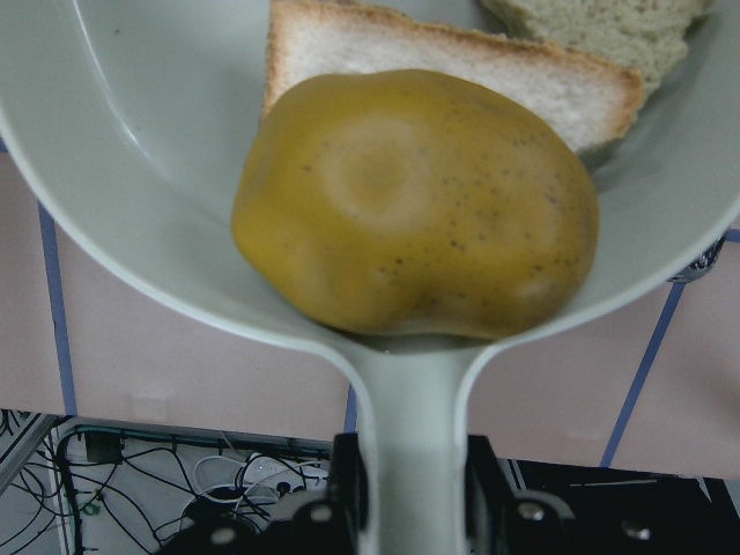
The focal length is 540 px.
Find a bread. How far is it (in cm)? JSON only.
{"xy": [582, 93], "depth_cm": 15.1}
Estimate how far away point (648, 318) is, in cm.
43.1
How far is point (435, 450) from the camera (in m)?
0.134
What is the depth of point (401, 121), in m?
0.118
